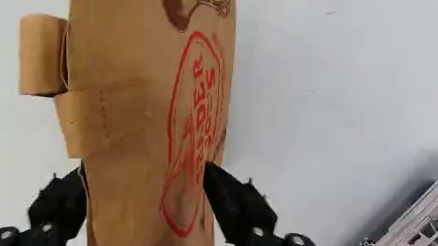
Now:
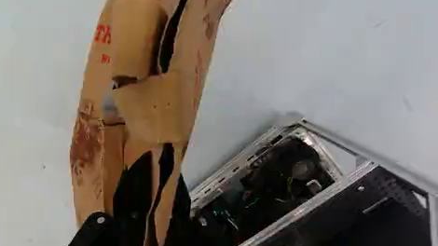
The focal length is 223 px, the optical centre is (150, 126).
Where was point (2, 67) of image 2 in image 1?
[14, 183]
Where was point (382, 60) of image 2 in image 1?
out of view
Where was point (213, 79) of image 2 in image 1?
[320, 129]
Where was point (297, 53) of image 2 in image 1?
out of view
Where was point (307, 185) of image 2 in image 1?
out of view
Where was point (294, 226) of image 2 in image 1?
out of view
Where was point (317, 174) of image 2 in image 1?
out of view
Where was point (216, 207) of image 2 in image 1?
out of view
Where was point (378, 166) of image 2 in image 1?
out of view
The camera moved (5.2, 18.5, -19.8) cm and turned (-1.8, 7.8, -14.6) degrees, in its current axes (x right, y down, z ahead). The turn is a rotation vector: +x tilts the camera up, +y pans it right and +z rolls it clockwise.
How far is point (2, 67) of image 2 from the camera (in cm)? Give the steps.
Same point in image 1: (14, 183)
Lens distortion: small
With the camera's turn undone = (14, 183) rotated by (1.8, -7.8, 14.6) degrees = (-41, 138)
Parallax in y = 138 - 67 = 71 px
Pixels from centre = 138 - 126 = 12 px
Depth = (focal length × move down - pixels from centre × move ahead) / parallax = (223 × 18.5 - 12 × (-19.8)) / 71 = (4125.5 - (-237.6)) / 71 = 4363.1 / 71 = 61.5 cm
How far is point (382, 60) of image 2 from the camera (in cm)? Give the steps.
Same point in image 1: out of view, so can't triangulate
Estimated depth ≈ 57.1 cm
